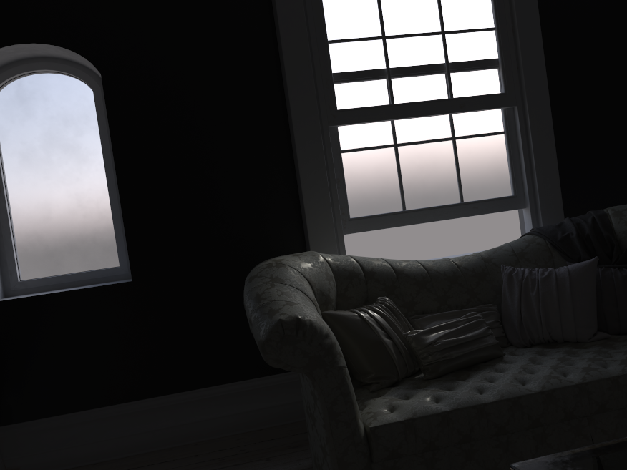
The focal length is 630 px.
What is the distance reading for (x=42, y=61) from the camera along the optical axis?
13.9 ft

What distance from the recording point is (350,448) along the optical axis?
8.49ft

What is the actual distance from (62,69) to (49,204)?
2.92ft

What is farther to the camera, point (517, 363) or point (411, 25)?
point (411, 25)

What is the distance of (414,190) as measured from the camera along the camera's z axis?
435cm

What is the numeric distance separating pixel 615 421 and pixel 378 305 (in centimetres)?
126

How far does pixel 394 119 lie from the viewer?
4244mm

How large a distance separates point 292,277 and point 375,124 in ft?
5.35

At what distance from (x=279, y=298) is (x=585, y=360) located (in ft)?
5.00

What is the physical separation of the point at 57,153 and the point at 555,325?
3.30 meters

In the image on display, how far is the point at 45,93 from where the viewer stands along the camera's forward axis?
14.0ft

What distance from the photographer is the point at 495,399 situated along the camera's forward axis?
2.75 meters

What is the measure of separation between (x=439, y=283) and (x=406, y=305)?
0.84ft

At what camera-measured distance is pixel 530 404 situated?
9.01ft

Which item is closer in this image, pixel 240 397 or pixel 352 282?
pixel 352 282

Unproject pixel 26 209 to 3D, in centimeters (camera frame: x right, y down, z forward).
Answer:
(-189, -17, 424)

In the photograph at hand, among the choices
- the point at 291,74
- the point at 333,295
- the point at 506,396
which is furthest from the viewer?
the point at 291,74

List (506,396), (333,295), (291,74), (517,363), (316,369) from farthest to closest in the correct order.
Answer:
(291,74) > (333,295) > (517,363) > (506,396) > (316,369)

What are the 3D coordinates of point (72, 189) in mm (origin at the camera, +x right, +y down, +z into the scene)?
(-1610, -301, 4292)

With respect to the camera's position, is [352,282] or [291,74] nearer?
[352,282]

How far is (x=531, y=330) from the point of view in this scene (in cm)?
345

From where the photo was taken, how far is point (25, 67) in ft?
13.8

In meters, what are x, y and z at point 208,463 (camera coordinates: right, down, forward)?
(-0.60, 1.32, 3.65)
